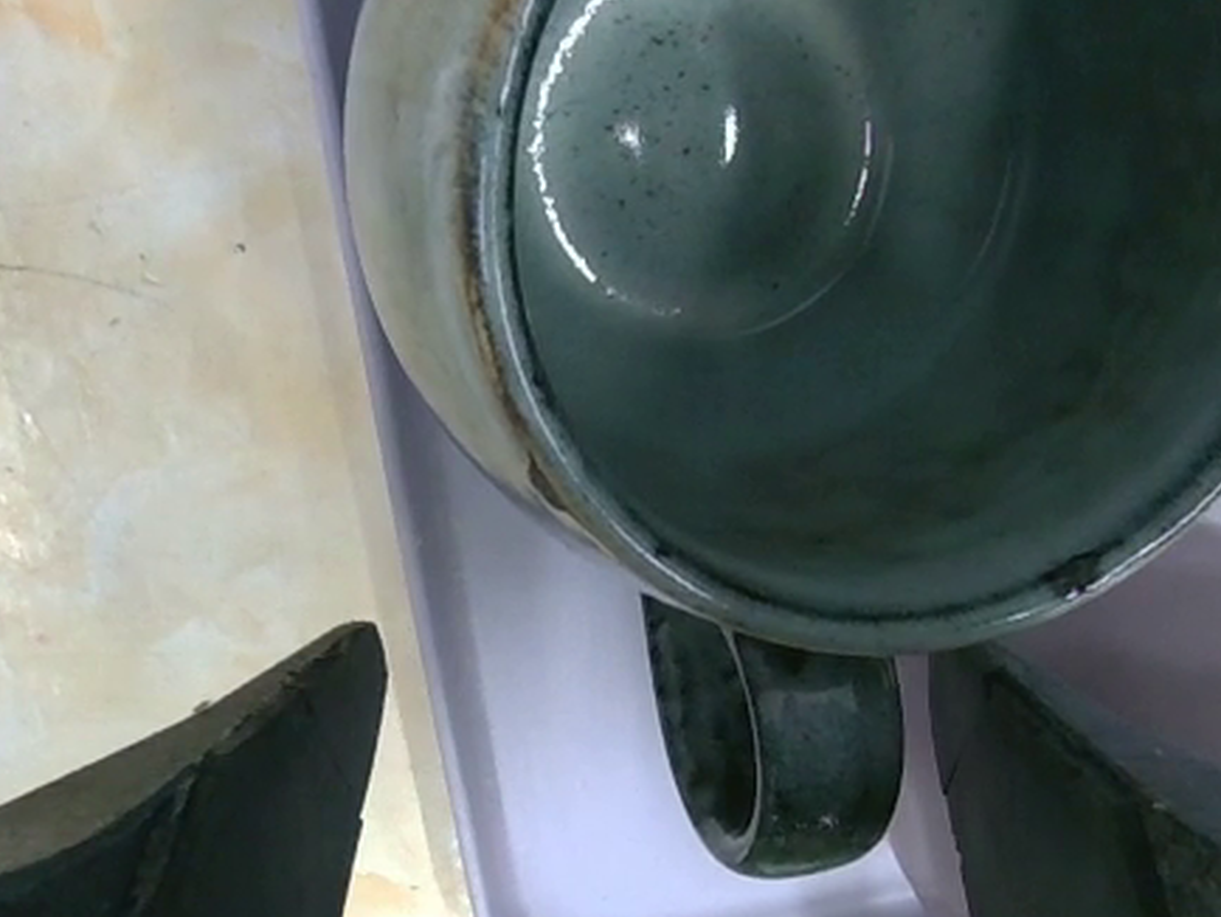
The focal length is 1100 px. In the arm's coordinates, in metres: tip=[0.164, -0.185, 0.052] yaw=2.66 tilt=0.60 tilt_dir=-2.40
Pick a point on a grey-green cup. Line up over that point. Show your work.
Grey-green cup: at (865, 217)
Where the gripper would land: (657, 657)
Error right in the picture ≈ 0.034 m
Error up in the picture ≈ 0.056 m
Picture right, in the arm's axes = (cos(yaw), sin(yaw)) = (cos(2.66), sin(2.66)) = (-0.886, 0.463)
Picture up, in the arm's axes = (-sin(yaw), cos(yaw)) = (-0.463, -0.886)
Move = error right · picture right + error up · picture up = 0.034 · (-0.886, 0.463) + 0.056 · (-0.463, -0.886) = (-0.056, -0.034) m
Target = tip + move = (0.164, -0.185) + (-0.056, -0.034) = (0.108, -0.219) m
Length of the move = √((-0.056)² + (-0.034)²) = 0.066 m
Lined up before the move (within 0.02 m)? 0.066 ≥ 0.02, so no
